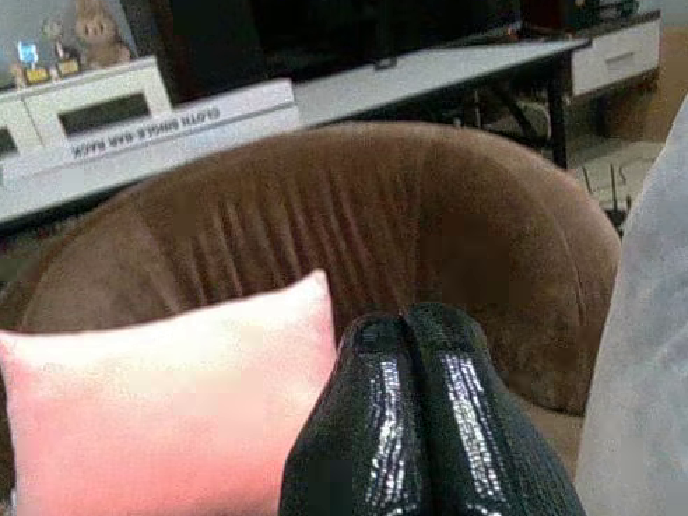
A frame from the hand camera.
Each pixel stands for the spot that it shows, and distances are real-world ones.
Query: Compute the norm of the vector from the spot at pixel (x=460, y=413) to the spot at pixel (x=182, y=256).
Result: 84.2 centimeters
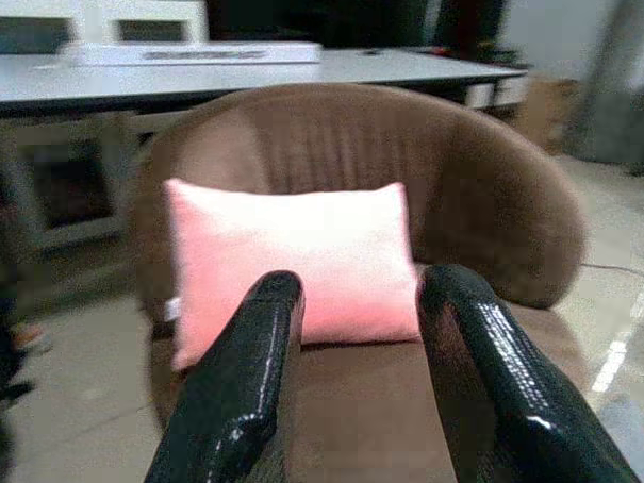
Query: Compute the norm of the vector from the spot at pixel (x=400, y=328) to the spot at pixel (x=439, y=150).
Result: 43.0 centimeters
